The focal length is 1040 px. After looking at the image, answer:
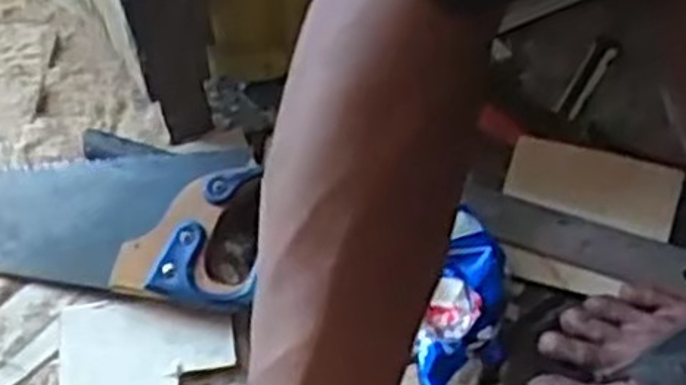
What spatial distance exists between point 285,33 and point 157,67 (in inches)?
5.32

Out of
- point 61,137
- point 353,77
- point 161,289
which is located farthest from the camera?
point 61,137

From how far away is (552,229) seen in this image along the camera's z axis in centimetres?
74.6

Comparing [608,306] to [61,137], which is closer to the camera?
[608,306]

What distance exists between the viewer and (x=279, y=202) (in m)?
0.38

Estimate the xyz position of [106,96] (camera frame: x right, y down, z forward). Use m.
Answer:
(-0.194, -0.079, 0.849)

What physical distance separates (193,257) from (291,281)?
0.35m

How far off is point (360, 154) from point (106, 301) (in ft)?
1.33

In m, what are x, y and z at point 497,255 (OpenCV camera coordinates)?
(0.107, 0.044, 0.730)

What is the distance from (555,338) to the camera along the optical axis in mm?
693

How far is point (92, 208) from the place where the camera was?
734 mm

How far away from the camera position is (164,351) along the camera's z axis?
2.287 ft

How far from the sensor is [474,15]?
352mm

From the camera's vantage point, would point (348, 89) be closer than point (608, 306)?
Yes

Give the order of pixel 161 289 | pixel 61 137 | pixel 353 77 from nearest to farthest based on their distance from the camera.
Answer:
pixel 353 77 → pixel 161 289 → pixel 61 137

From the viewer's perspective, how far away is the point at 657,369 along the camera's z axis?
0.66m

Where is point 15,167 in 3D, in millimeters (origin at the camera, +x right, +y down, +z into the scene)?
(-248, -19, 777)

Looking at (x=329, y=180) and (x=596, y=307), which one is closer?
(x=329, y=180)

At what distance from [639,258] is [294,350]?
1.404ft

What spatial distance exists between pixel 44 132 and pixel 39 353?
19.5 cm

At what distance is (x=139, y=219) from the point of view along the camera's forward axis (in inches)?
28.45

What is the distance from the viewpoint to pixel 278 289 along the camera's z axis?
0.38 meters

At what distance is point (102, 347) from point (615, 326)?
342mm
